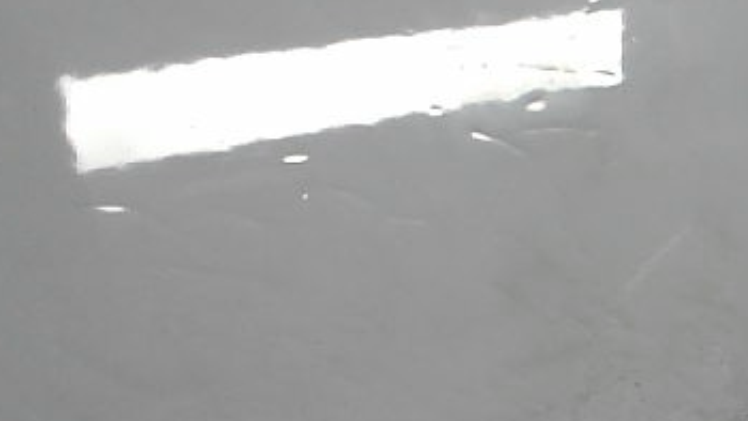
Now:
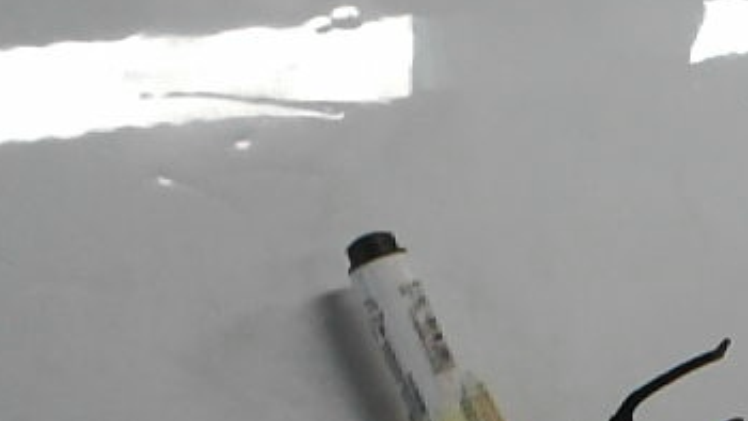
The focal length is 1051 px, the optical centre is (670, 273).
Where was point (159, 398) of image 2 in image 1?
[480, 312]
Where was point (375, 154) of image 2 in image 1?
[639, 113]
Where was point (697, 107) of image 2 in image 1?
out of view
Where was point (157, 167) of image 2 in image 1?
[472, 125]
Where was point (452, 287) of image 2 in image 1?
[705, 229]
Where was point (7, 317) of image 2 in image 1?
[370, 244]
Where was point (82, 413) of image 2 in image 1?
[425, 322]
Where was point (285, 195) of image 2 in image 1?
[569, 148]
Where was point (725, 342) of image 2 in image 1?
out of view
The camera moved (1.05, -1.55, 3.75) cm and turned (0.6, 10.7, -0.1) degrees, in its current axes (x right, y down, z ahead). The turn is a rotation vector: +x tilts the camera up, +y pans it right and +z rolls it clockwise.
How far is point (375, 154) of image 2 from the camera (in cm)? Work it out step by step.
Same point in image 1: (639, 113)
Lens distortion: small
With the camera's turn undone = (639, 113) rotated by (-0.6, -10.7, 0.1) degrees = (440, 120)
Parallax in x = 440 − 375 = 65 px
Pixels from centre = 440 − 670 = -230 px
Depth = (focal length × move right − pixels from centre × move ahead) ÷ parallax = (1051 × 1.05 − (-230) × 3.75) ÷ 65 = (1103.55 − (-862.5)) ÷ 65 = 1966.05 ÷ 65 = 30.2 cm
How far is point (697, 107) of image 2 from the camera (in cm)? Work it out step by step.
Same point in image 1: out of view, so can't triangulate
Depth ≈ 39.3 cm
